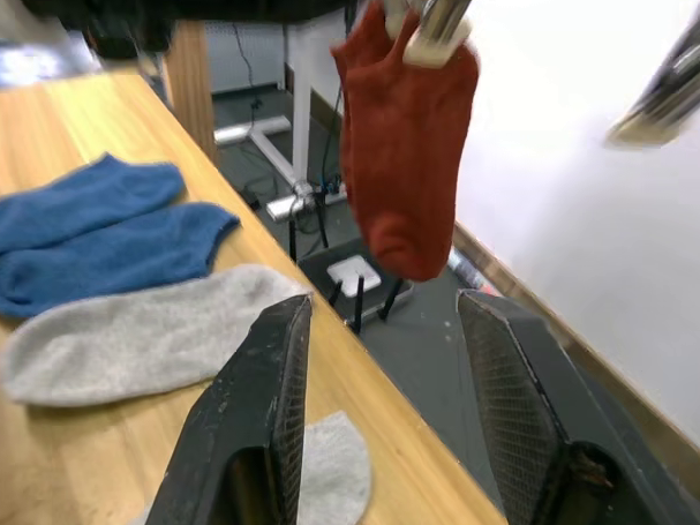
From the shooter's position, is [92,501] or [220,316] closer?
[92,501]

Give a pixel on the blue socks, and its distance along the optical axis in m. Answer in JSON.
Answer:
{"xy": [99, 235], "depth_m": 0.364}

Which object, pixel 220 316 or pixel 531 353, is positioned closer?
pixel 531 353

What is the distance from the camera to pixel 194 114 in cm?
55.3

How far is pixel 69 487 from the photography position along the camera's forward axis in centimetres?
25.1

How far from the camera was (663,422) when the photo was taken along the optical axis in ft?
3.033

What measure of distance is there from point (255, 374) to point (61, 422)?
0.900 feet

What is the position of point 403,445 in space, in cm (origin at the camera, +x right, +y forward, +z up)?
(3.3, 28.6, -11.7)

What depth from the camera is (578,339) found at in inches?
41.17

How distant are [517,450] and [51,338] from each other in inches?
12.55

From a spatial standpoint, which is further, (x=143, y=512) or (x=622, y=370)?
(x=622, y=370)

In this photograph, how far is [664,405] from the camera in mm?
910

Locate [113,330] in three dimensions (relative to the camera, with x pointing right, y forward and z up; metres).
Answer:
(-0.165, 0.310, -0.047)

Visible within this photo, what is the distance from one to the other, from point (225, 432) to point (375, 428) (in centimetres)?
24.8

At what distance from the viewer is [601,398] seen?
64 millimetres

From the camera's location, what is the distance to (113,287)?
1.086ft

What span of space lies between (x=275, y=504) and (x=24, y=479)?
26.9cm

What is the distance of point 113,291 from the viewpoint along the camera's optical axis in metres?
0.330
